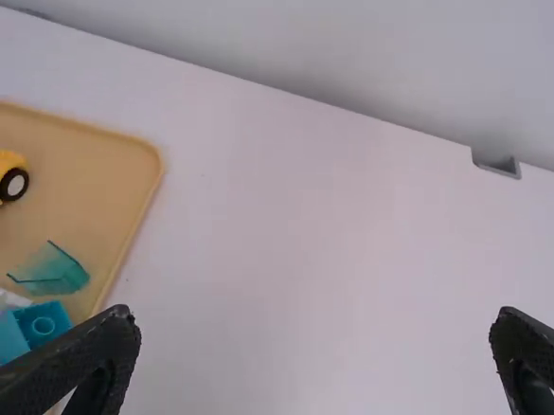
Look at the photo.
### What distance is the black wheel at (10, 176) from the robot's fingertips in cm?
30.8 cm

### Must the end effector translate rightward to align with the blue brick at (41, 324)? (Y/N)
N

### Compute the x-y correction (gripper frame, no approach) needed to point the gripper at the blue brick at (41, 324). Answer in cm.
18.1 cm left, 11.3 cm down

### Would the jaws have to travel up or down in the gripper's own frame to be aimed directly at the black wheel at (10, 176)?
down

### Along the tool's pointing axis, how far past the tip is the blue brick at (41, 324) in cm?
11.1 cm

